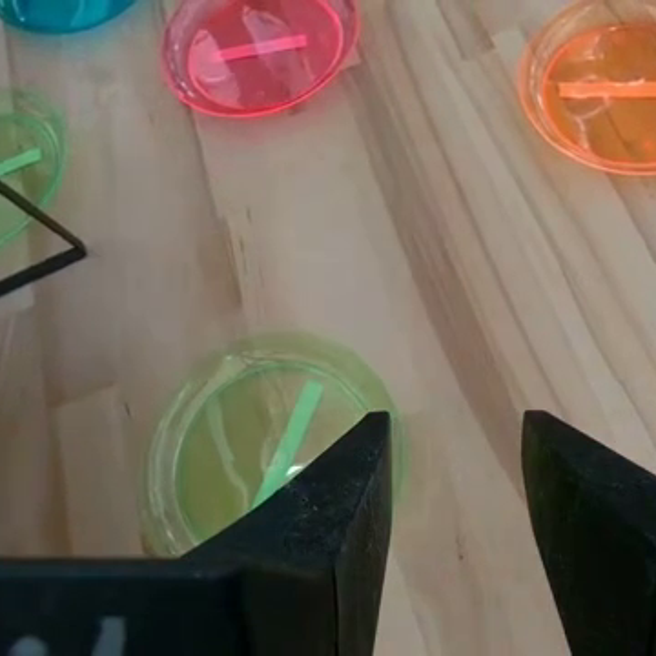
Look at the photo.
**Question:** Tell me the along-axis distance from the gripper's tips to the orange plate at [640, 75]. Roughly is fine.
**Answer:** 36 centimeters or so.

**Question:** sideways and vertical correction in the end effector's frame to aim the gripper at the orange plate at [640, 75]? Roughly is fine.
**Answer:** Shift 15 centimeters right and 8 centimeters up.

